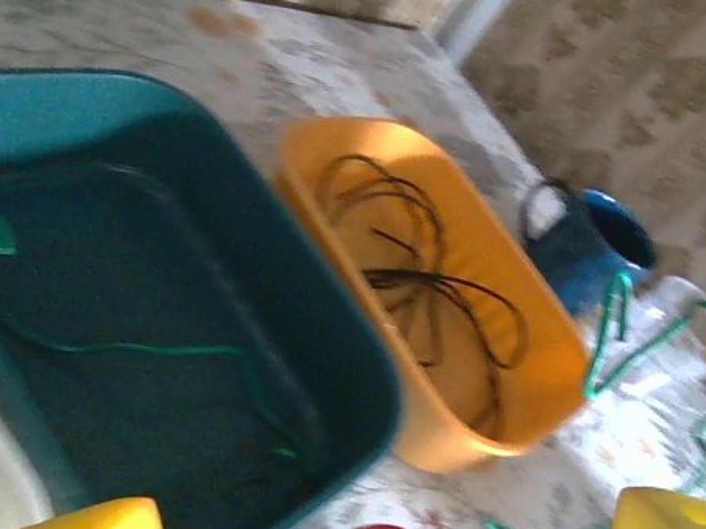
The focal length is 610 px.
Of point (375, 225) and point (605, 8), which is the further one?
point (605, 8)

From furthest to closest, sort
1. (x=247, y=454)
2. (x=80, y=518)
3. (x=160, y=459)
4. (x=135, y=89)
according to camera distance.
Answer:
(x=135, y=89) > (x=247, y=454) > (x=160, y=459) > (x=80, y=518)

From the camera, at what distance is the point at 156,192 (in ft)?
1.22

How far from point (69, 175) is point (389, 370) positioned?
20.8 centimetres

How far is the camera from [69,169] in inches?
13.56

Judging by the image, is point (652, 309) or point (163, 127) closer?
point (163, 127)

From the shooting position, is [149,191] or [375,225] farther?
[375,225]

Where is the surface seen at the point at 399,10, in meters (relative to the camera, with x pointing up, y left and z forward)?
(0.300, -0.055, 0.736)

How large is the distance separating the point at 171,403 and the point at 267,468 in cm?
5.8

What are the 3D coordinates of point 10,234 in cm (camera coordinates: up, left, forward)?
(1.4, 17.1, 30.9)

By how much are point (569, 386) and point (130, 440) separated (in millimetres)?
274

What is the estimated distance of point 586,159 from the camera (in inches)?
28.27

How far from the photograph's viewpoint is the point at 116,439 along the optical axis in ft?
0.90

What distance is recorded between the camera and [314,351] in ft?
1.08

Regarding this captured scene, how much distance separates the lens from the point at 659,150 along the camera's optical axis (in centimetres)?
65.8

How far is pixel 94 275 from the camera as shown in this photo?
0.32 m

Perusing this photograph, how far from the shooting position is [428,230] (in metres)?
0.47

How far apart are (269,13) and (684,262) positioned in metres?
0.51

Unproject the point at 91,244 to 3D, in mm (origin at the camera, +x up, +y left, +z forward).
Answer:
(10, 140, 331)

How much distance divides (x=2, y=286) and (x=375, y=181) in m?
0.27

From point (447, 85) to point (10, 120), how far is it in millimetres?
511

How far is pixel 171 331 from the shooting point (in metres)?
0.32

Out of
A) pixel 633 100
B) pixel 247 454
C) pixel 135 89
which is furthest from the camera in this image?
pixel 633 100
